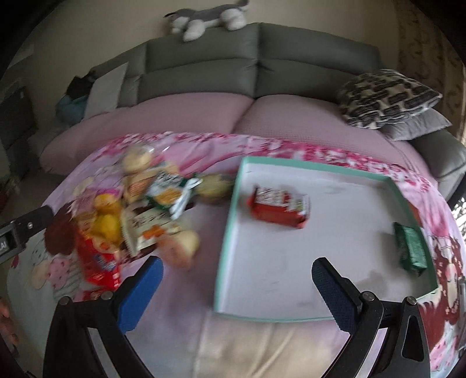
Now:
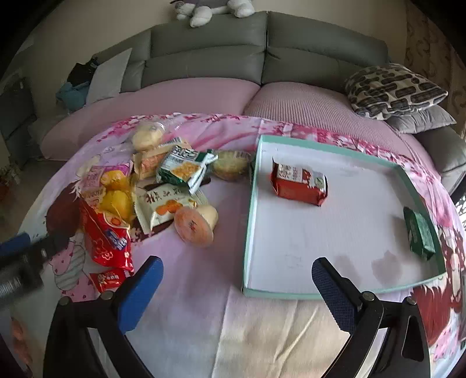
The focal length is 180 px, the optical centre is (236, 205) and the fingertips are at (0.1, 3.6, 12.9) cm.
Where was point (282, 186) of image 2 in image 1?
[261, 210]
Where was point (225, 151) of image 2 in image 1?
[209, 174]
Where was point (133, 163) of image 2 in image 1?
[123, 186]
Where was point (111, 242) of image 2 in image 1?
[100, 266]
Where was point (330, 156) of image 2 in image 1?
[316, 174]
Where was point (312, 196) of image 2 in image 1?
[291, 219]
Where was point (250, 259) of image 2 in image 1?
[226, 284]
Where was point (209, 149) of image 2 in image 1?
[194, 173]
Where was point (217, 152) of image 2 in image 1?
[201, 176]
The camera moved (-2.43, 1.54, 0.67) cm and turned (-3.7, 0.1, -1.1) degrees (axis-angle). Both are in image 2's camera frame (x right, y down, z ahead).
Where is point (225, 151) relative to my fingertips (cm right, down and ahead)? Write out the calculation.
In image 1: (209, 174)
Lens distortion: small
Without the rotation = (209, 174) rotated by (3.7, -0.1, 1.1) degrees = (209, 161)
Parallax in x = 209 − 225 = -16 px
Pixels from centre = 209 − 236 = -27 px
Depth = (focal length × move right − pixels from centre × move ahead) / parallax = (180 × (-2.43) − (-27) × 0.67) / (-16) = (-437.4 − (-18.09)) / (-16) = -419.31 / (-16) = 26.2 cm
Right of the camera ≈ -1.5 cm
Down from the camera ≈ -8.2 cm
Offset = (right, down, depth) − fingertips = (-1.5, -8.2, 26.2) − (0.1, 3.6, 12.9) = (-1.6, -11.8, 13.3) cm
Between the fingers? no
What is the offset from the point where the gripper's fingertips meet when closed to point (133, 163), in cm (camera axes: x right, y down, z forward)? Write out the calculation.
In image 1: (123, 186)
Lens distortion: too large to triangulate
Depth ≈ 24.7 cm
Right of the camera ≈ -16.3 cm
Down from the camera ≈ -6.6 cm
Offset = (right, down, depth) − fingertips = (-16.3, -6.6, 24.7) − (0.1, 3.6, 12.9) = (-16.4, -10.2, 11.8) cm
Between the fingers? no
